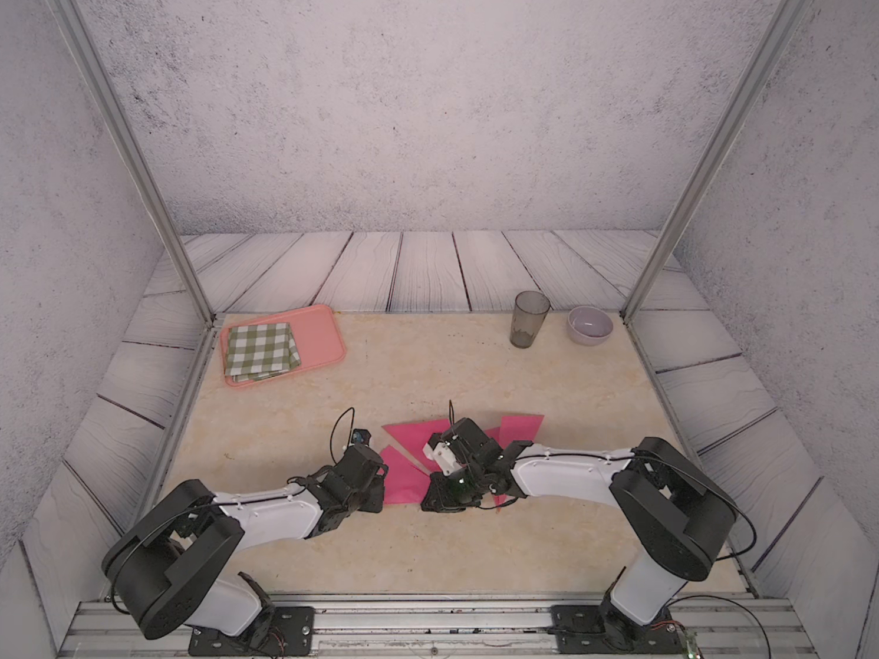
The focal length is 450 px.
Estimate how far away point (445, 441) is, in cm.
75.3
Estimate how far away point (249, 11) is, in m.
0.755
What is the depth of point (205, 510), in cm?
49.4
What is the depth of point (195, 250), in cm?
111.8
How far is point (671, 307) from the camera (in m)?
1.100
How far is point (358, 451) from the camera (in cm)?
72.2
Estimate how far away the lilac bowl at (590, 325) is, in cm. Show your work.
Actual span ≈ 11.8 cm
Edge pixels: (566, 325), (613, 325)
Span in the image = 613 - 566 = 47 px
Distance from the camera = focal length · actual span / span in the image = 450 · 11.8 / 47 = 113.0 cm
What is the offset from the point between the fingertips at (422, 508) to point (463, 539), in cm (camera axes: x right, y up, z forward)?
7.7, -5.2, -1.9
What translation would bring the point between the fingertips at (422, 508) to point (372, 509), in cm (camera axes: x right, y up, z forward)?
-9.6, 2.0, -5.7
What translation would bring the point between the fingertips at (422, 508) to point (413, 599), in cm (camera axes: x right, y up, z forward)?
-2.1, -13.9, -6.6
